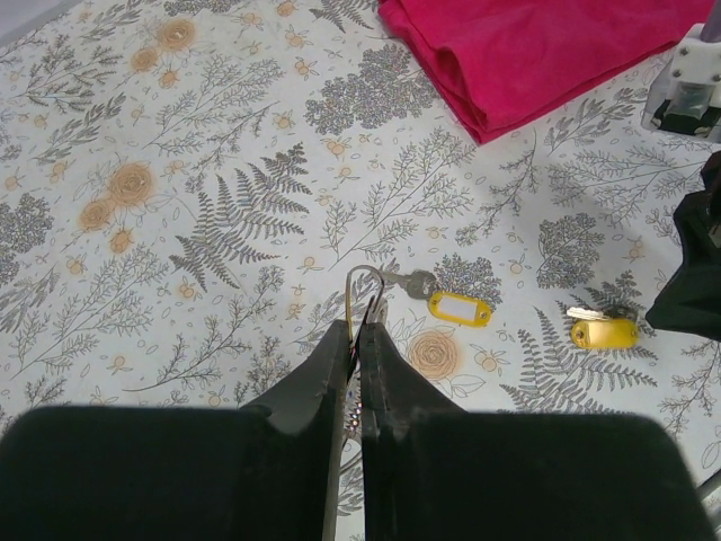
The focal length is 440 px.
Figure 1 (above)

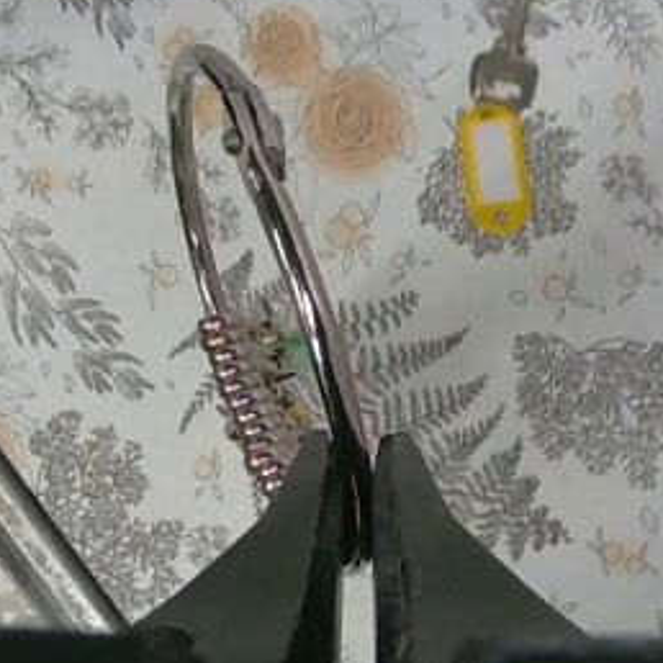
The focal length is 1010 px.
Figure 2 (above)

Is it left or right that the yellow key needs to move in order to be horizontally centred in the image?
left
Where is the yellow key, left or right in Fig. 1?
right
